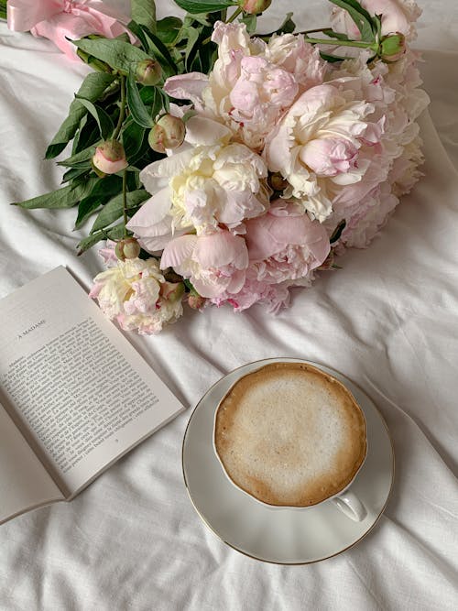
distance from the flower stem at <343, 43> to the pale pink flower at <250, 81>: 0.11 m
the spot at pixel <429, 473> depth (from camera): 0.68 m
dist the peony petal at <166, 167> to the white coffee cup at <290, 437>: 0.21 m
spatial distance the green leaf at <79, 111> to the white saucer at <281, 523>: 0.38 m
